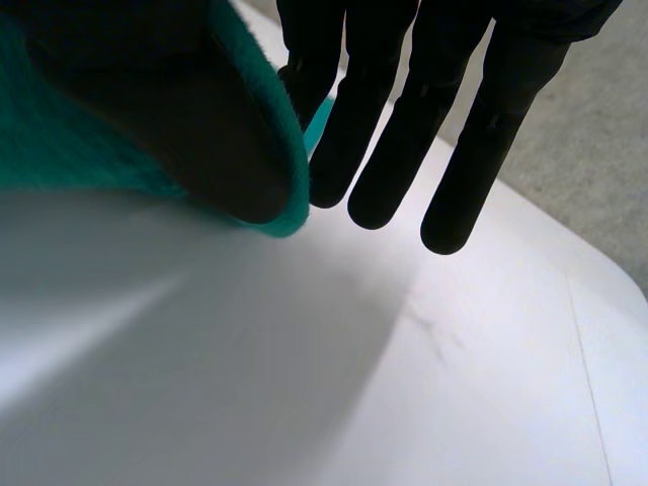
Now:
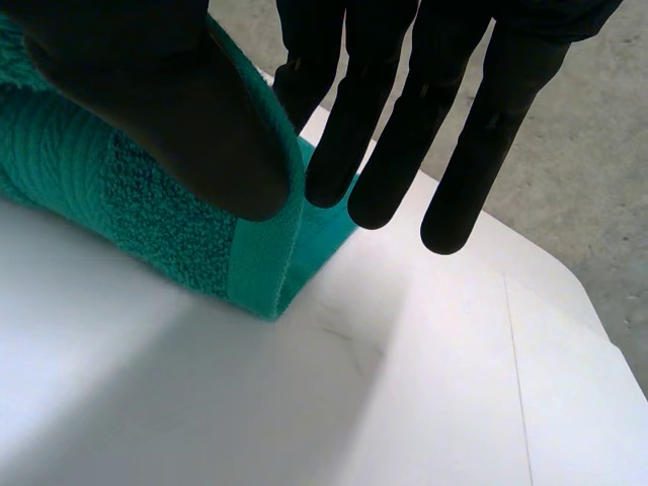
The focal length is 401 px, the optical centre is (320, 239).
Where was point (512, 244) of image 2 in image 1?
[569, 243]
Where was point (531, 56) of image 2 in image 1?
on the gripper
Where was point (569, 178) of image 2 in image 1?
[635, 178]
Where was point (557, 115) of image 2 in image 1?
[628, 111]
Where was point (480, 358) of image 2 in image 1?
[549, 356]
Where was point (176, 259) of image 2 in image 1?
moved
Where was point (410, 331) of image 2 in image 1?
[481, 324]
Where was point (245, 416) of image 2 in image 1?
[338, 394]
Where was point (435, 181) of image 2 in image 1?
hidden
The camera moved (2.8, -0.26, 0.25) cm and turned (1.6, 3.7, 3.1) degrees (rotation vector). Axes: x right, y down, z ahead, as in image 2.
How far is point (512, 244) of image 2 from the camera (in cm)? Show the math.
Match in image 1: (569, 243)
Lens distortion: small
With the camera's turn undone = (569, 243) rotated by (-1.6, -3.7, -3.1) degrees = (535, 242)
Disparity in x = 535 − 512 = 23 px
Pixels from centre = 535 − 320 = 215 px
Depth = (focal length × move right − pixels from centre × move ahead) ÷ disparity = (401 × 2.8 − 215 × 0.25) ÷ 23 = (1122.8 − 53.75) ÷ 23 = 1069.05 ÷ 23 = 46.5 cm
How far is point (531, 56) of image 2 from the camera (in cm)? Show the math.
Match in image 1: it moves with the camera, so can't triangulate
Depth ≈ 9.8 cm
